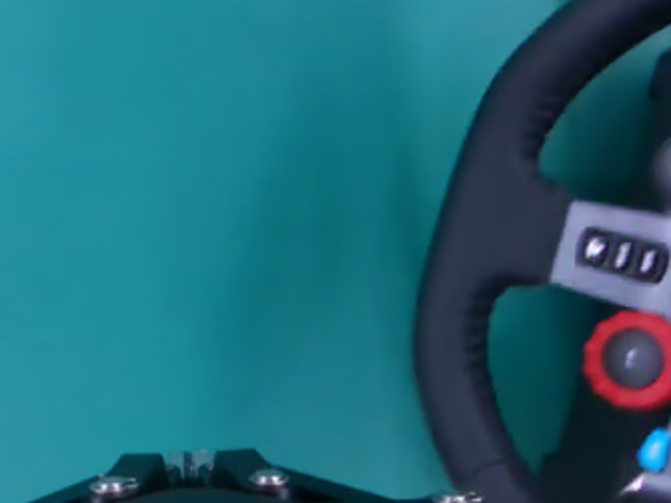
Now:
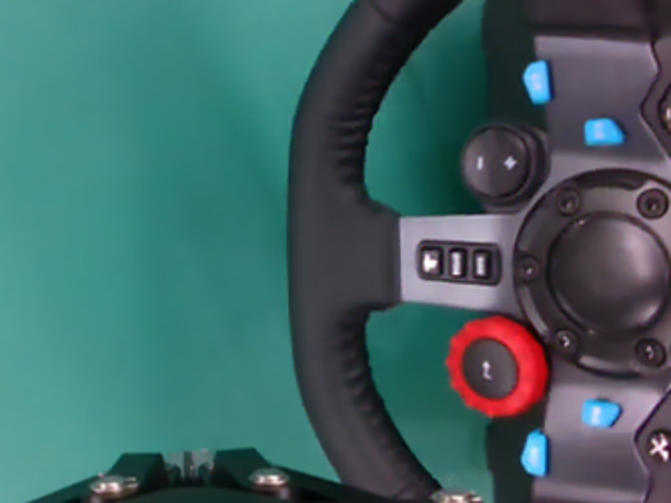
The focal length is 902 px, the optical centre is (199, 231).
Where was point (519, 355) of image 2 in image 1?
[666, 352]
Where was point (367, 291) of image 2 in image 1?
[520, 264]
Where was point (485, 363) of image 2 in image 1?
[630, 352]
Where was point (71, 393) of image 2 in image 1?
[153, 299]
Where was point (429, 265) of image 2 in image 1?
[592, 252]
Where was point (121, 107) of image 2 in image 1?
[292, 42]
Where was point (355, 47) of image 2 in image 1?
[583, 25]
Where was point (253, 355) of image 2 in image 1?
[339, 318]
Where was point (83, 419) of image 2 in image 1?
[156, 328]
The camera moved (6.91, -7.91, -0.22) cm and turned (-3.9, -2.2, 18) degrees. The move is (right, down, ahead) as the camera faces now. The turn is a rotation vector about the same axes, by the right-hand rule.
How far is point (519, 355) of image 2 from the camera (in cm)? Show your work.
Match in image 1: (666, 352)
Lens distortion: small
Without the rotation = (666, 352) rotated by (3.9, 2.2, -18) degrees = (715, 135)
Disparity in y = 135 - 355 = -220 px
Pixels from centre = 135 - 231 = -96 px
Depth = (focal length · move down - pixels from centre · move ahead) / disparity = (902 · (-7.91) - (-96) · (-0.22)) / (-220) = (-7134.82 - 21.12) / (-220) = -7155.94 / (-220) = 32.5 cm
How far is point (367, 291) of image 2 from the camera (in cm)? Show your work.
Match in image 1: (520, 264)
Lens distortion: small
Without the rotation = (520, 264) rotated by (3.9, 2.2, -18) degrees = (545, 95)
Disparity in y = 95 - 291 = -196 px
Pixels from centre = 95 - 231 = -136 px
Depth = (focal length · move down - pixels from centre · move ahead) / disparity = (902 · (-7.91) - (-136) · (-0.22)) / (-196) = (-7134.82 - 29.92) / (-196) = -7164.74 / (-196) = 36.6 cm
